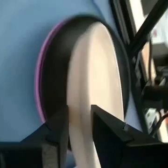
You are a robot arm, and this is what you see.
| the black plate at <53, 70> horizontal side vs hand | Left |
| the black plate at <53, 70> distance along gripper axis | 0.056 meters |
